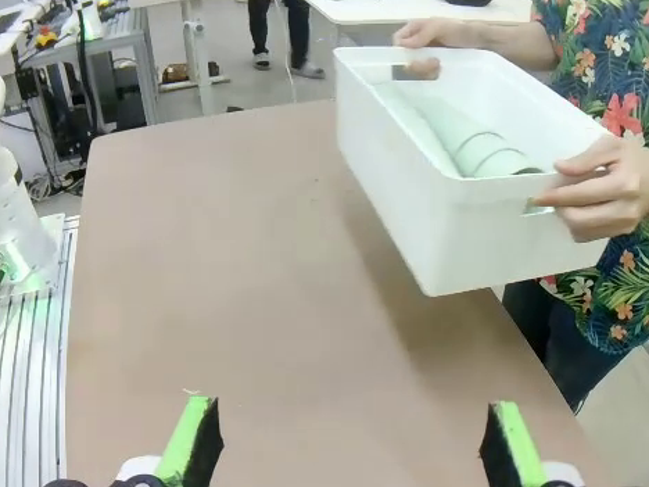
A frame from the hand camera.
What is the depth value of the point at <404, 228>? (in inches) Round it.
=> 21in.
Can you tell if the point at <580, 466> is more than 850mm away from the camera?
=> No.
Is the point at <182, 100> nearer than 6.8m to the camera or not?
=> Yes.
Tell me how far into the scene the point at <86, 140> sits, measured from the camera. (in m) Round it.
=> 2.37m.
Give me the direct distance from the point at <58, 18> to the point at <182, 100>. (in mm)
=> 1013mm.
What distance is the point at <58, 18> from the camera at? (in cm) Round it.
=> 220cm.
